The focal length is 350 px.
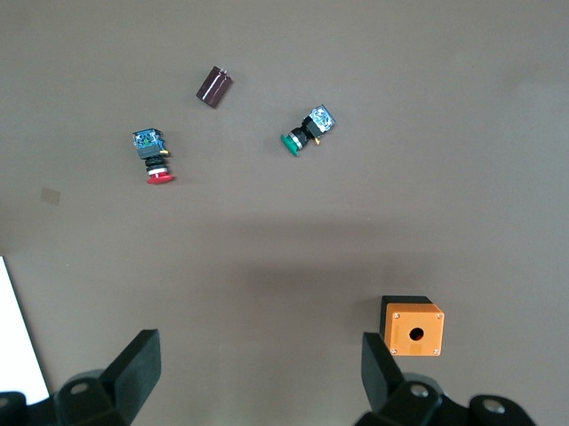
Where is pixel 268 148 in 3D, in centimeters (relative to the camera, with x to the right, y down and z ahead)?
(-2.9, -10.2, 53.2)

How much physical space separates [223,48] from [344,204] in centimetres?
29.9

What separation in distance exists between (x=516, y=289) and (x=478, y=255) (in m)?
0.091

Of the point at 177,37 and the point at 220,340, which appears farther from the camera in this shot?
the point at 220,340

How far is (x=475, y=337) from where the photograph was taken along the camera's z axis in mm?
581

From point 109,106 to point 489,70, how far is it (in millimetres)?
576

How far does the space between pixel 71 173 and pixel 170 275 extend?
8.87 inches

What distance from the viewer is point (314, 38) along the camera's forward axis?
50.4 centimetres

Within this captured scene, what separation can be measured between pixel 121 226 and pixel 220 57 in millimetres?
310

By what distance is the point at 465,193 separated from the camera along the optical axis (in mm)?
540

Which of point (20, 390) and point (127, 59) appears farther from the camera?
point (20, 390)

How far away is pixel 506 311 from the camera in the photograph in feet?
1.879

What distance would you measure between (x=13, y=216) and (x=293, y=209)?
457mm

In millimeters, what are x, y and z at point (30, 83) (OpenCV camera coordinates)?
(-391, -200, 520)

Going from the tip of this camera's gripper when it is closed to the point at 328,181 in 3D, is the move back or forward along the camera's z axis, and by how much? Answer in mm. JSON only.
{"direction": "forward", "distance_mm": 376}

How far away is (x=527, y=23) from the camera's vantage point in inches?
19.55

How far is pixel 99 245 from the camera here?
0.563 m

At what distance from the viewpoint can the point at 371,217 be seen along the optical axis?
549mm

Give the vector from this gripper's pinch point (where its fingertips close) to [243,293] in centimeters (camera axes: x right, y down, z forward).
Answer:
(-6.2, 7.2, 40.9)

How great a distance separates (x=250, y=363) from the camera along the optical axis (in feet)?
1.952

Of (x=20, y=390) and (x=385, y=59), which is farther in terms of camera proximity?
(x=20, y=390)

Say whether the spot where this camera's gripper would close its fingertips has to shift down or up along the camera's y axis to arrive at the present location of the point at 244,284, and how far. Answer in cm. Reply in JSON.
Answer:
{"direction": "down", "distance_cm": 5.6}

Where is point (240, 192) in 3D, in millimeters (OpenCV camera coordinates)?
(-73, -35, 544)

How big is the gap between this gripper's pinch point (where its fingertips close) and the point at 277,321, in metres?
0.435

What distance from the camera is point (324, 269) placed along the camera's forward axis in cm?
56.4
